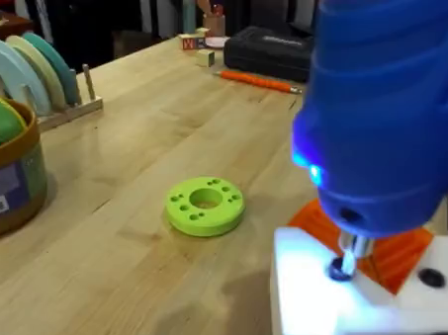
Can the hand, opened 20 centimetres, get around the green disc @ (204, 201)?
Yes.
Say the depth of the green disc @ (204, 201). (in centimeters) Just the number.
42.6
